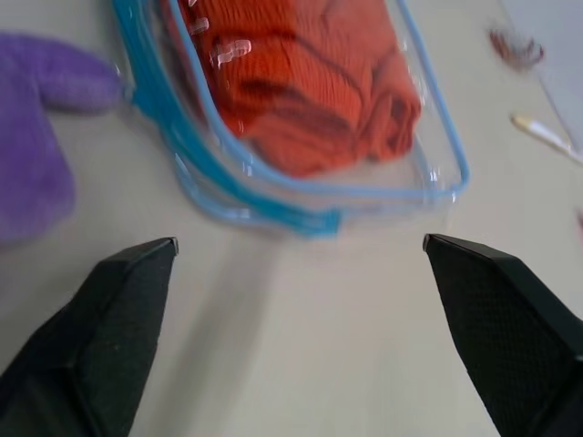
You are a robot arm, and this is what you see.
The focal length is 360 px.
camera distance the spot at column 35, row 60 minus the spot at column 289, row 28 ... -1 inch
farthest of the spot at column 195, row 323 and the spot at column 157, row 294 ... The spot at column 195, row 323
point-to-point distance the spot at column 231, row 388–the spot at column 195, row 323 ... 1 inch
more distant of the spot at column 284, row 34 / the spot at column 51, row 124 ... The spot at column 284, row 34
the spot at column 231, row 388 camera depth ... 5 inches
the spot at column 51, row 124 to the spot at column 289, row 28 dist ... 4 inches
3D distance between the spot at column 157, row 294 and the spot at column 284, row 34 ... 4 inches
